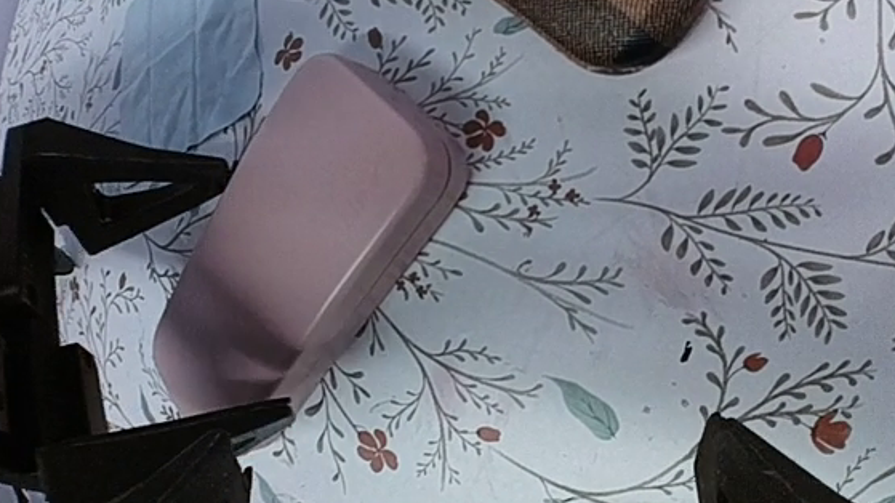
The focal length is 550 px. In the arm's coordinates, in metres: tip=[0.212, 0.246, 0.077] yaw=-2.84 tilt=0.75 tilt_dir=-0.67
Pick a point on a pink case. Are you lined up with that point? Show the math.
Pink case: at (346, 180)
Where the gripper would land if lowered vertically: (579, 387)
Offset right in the picture ~ -0.061 m
Offset up in the picture ~ 0.065 m
Picture right, in the arm's axes = (cos(yaw), sin(yaw)) = (cos(-2.84), sin(-2.84)) = (-0.955, -0.297)
Picture up, in the arm's axes = (-sin(yaw), cos(yaw)) = (0.297, -0.955)
Move = offset right * picture right + offset up * picture up = -0.061 * (-0.955, -0.297) + 0.065 * (0.297, -0.955) = (0.078, -0.044) m
Goal = tip + move = (0.212, 0.246) + (0.078, -0.044) = (0.290, 0.202) m
Distance to move = sqrt(0.078**2 + (-0.044)**2) = 0.090 m
Lined up (within 0.02 m)? 0.090 >= 0.02, so no
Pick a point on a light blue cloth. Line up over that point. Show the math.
Light blue cloth: at (191, 58)
Where the gripper would land if lowered vertically: (579, 387)
Offset right in the picture ~ -0.202 m
Offset up in the picture ~ 0.150 m
Picture right, in the arm's axes = (cos(yaw), sin(yaw)) = (cos(-2.84), sin(-2.84)) = (-0.955, -0.297)
Picture up, in the arm's axes = (-sin(yaw), cos(yaw)) = (0.297, -0.955)
Move = offset right * picture right + offset up * picture up = -0.202 * (-0.955, -0.297) + 0.150 * (0.297, -0.955) = (0.237, -0.083) m
Goal = tip + move = (0.212, 0.246) + (0.237, -0.083) = (0.449, 0.163) m
Distance to move = sqrt(0.237**2 + (-0.083)**2) = 0.251 m
Lined up before the move (within 0.02 m)? 0.251 >= 0.02, so no
